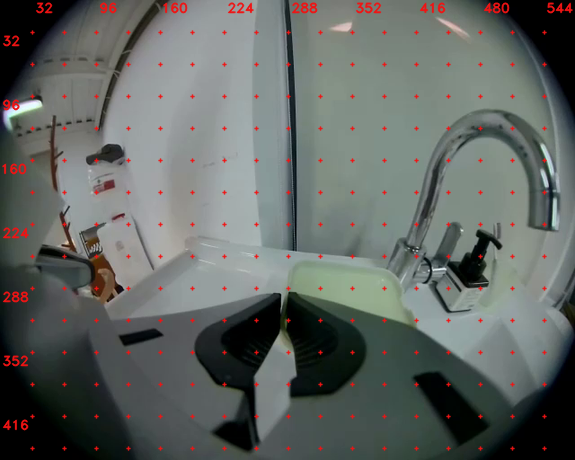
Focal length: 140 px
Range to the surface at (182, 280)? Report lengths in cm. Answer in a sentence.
I'd estimate 25.6 cm.
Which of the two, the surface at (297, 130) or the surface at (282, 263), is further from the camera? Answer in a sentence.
The more distant is the surface at (297, 130).
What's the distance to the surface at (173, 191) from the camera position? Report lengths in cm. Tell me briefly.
Depth: 35.5 cm.
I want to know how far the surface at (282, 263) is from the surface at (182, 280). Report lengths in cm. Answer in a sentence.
It's about 23.8 cm.
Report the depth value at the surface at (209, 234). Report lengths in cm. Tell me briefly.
Roughly 35.3 cm from the viewpoint.
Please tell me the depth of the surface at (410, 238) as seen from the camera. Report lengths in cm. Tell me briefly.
Maybe 14.6 cm.
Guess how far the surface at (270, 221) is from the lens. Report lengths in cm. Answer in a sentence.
That's 31.5 cm.
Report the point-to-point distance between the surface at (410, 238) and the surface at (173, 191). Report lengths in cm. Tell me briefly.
58.7 cm or so.
